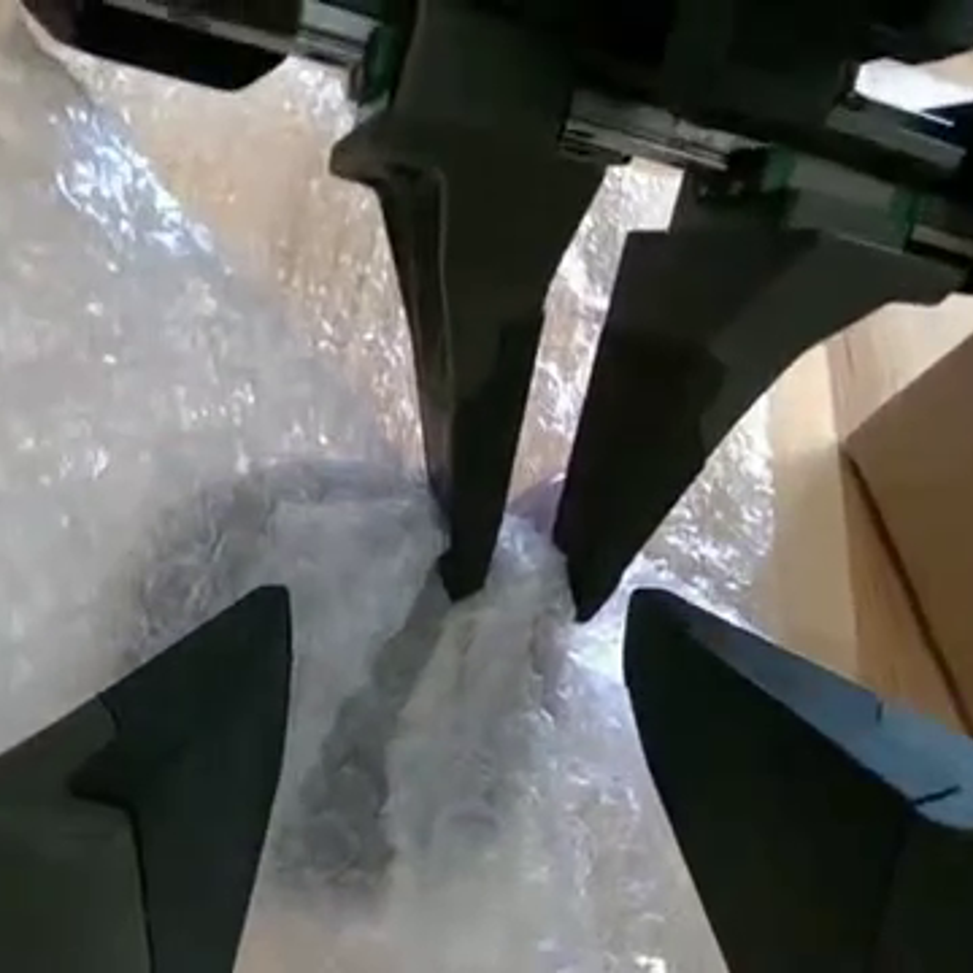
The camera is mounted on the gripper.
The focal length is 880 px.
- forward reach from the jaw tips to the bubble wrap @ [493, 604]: 0.038 m
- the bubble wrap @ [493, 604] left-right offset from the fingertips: right by 0.005 m
